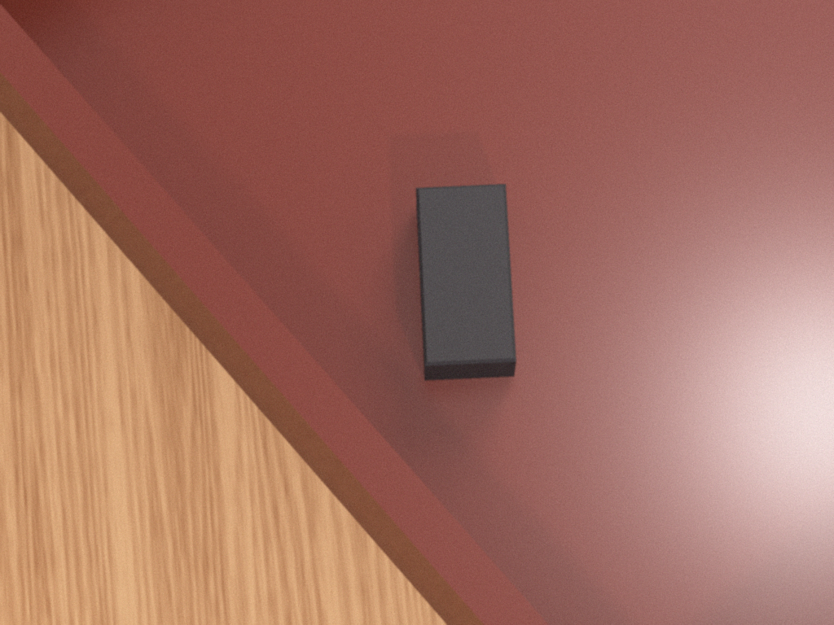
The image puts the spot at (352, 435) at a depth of 0.618 meters.
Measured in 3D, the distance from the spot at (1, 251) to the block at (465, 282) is 0.148 meters.
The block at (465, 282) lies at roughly 0.684 meters from the camera.
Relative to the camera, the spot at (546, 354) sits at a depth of 0.698 meters.
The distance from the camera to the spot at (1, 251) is 0.712 meters.
